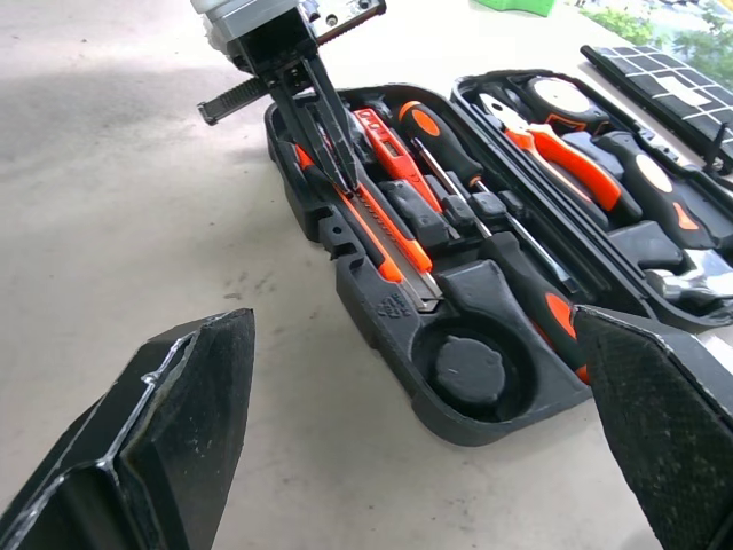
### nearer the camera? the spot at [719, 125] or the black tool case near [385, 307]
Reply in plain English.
The closer one is the black tool case near [385, 307].

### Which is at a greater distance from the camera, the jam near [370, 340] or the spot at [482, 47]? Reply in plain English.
The camera can't see the jam from here.

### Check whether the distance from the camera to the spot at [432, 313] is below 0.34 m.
yes

